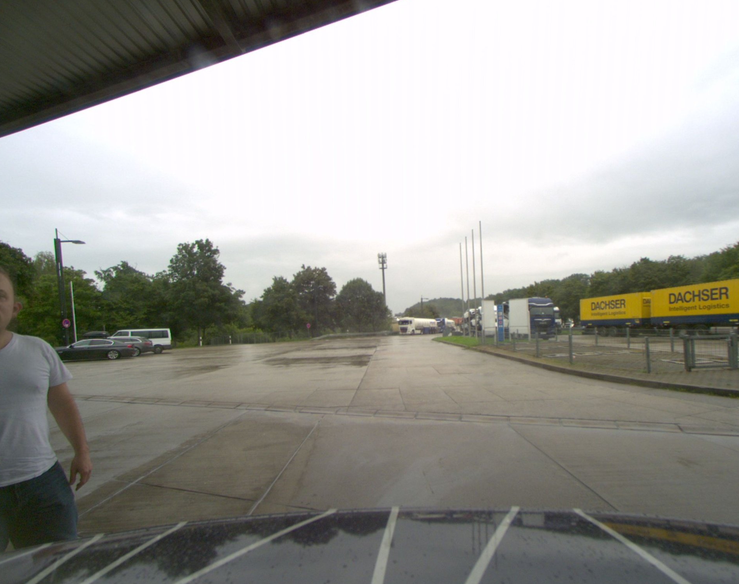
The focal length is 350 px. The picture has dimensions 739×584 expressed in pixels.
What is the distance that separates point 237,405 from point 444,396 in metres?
4.68

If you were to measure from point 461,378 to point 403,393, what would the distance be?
9.60ft

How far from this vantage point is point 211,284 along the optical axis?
44266 millimetres

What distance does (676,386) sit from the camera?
7.23 meters

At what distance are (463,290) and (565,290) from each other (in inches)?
1493

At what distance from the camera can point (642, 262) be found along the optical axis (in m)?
51.5

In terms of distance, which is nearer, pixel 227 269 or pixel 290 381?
pixel 290 381

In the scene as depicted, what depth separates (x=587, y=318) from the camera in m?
35.3

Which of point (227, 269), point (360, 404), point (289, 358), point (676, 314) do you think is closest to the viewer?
point (360, 404)

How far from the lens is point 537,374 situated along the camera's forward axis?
10.6m

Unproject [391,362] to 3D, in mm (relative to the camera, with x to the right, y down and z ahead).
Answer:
(1034, 3228, 15764)

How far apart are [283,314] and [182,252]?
1580 centimetres

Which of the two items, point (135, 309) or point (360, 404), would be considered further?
point (135, 309)

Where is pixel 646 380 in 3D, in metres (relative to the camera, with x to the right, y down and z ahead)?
(6.81, 2.16, 8.06)

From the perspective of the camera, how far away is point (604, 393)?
760 cm

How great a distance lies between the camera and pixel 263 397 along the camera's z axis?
339 inches

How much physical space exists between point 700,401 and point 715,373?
2.80 m

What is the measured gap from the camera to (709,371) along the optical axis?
26.1ft

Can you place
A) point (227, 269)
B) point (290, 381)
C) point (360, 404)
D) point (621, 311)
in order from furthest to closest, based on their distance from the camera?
point (227, 269), point (621, 311), point (290, 381), point (360, 404)

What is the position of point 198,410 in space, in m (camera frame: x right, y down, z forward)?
(-3.65, 2.56, 7.66)

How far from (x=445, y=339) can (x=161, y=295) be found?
107 ft

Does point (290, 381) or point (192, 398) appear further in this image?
point (290, 381)

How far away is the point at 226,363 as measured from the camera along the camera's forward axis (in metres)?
18.5
